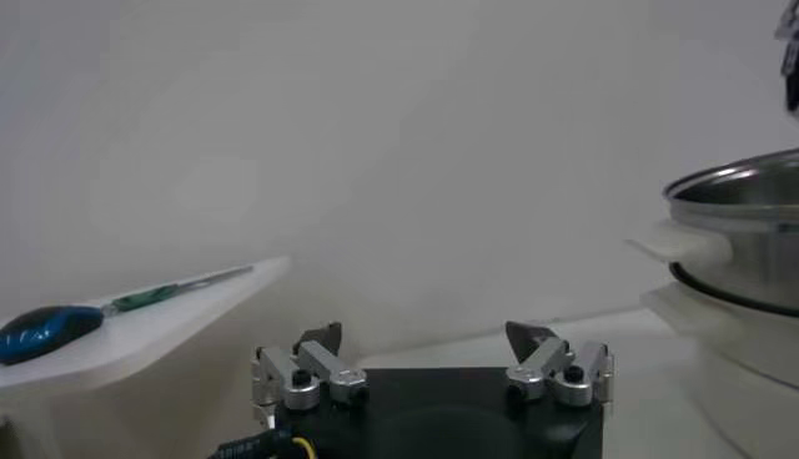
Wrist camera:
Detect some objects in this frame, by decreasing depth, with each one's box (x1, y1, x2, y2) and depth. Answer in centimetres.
blue screwdriver: [0, 266, 253, 365], 37.0 cm
metal steamer pot: [630, 150, 799, 317], 27.9 cm

